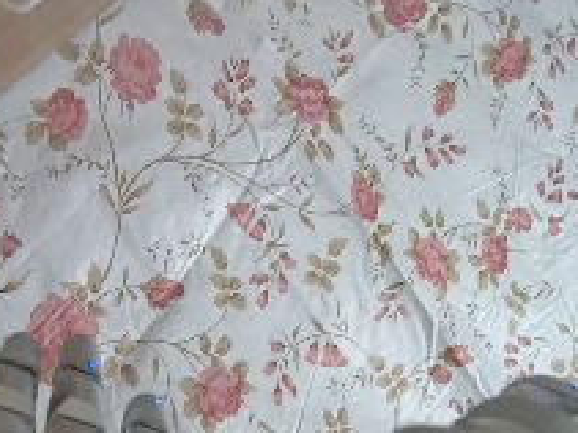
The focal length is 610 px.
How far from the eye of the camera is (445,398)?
817 millimetres

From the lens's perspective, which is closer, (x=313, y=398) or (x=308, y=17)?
(x=313, y=398)

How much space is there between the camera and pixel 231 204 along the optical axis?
27.52 inches

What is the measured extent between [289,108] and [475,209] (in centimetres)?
29.4

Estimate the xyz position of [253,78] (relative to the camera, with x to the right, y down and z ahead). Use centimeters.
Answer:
(-4.7, -13.9, 72.6)

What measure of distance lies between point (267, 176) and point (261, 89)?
9.0 cm

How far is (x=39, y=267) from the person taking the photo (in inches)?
22.17

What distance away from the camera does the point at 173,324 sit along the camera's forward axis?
2.080 ft

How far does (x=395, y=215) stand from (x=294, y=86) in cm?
19.1

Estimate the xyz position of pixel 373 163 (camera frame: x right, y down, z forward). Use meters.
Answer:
(0.093, -0.053, 0.802)

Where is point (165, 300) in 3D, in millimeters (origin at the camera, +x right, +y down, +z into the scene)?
(-133, 82, 637)

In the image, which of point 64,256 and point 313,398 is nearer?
point 64,256

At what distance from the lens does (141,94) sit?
0.66 metres

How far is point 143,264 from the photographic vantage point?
62.9 cm

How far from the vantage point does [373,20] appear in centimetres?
84.0

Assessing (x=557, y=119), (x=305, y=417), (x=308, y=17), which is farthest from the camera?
(x=557, y=119)

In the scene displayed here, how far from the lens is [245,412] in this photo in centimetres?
65.1

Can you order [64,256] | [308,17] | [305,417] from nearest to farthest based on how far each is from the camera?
[64,256]
[305,417]
[308,17]

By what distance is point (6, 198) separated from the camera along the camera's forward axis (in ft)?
1.83

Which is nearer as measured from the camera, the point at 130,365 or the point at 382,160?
the point at 130,365

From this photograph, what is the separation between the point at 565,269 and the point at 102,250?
0.66 meters

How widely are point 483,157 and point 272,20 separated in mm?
336

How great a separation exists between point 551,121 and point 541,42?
4.02 inches
